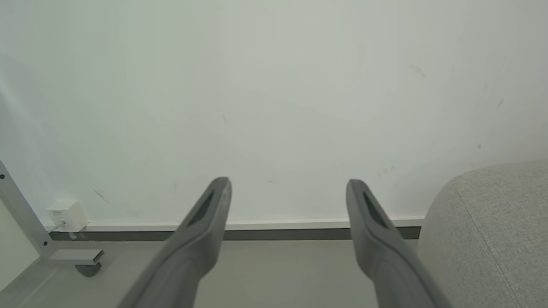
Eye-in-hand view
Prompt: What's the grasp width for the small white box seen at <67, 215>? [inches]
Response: 3.7 inches

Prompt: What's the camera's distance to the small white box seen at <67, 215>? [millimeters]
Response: About 899 millimeters.

